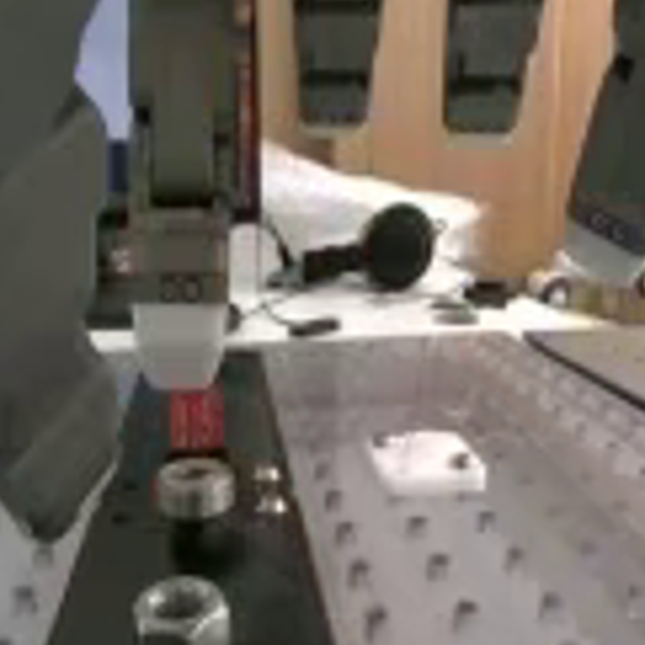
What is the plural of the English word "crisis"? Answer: Crises
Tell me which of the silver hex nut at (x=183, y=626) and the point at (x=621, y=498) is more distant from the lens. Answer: The more distant is the point at (x=621, y=498).
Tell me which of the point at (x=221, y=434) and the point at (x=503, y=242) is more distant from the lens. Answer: The point at (x=503, y=242), by depth.
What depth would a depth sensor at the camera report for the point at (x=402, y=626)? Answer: Estimated at 19.3 cm.
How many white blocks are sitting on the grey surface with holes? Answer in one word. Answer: One
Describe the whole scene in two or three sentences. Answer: A dark gripper points down over a black strip that holds shiny metal hardware and a red piece. Beside the strip is a grey surface full of holes with a small white block on it. Behind are a white surface with a round black object and cables, and a light wooden panel.
